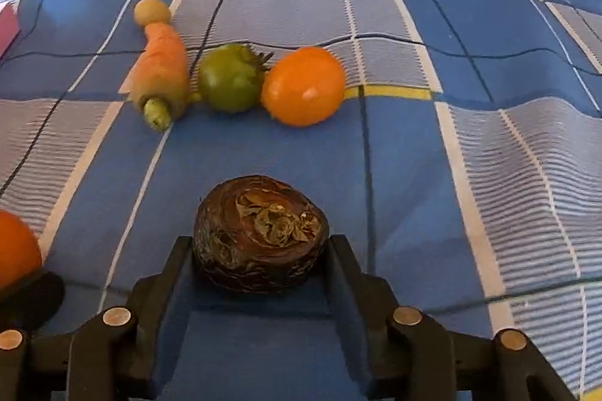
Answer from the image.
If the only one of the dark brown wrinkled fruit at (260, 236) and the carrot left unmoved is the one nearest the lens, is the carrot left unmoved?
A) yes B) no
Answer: B
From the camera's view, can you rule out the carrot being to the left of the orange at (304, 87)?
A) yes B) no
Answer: B
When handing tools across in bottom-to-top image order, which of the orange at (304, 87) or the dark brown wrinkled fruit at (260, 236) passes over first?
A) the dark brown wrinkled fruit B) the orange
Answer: A
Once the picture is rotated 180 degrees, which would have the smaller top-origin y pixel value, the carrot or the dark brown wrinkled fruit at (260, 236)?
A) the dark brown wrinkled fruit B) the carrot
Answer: A
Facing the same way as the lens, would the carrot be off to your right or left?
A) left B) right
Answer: A
